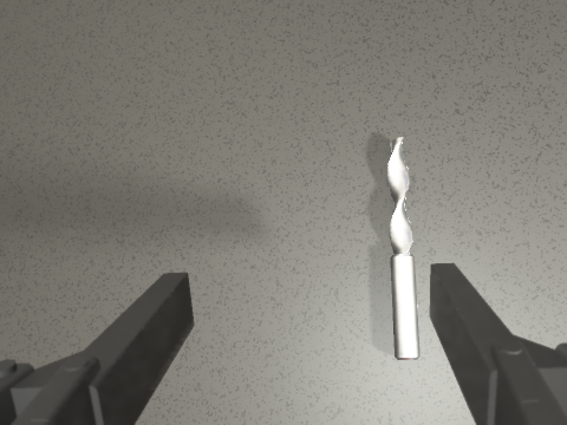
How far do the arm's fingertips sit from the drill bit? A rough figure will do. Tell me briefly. Roughly 7 cm.
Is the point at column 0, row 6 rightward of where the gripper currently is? no
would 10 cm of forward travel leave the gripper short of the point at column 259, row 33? yes
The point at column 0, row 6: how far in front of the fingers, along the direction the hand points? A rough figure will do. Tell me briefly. 19 cm more.
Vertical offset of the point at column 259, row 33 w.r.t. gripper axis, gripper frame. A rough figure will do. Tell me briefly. Roughly 10 cm up.
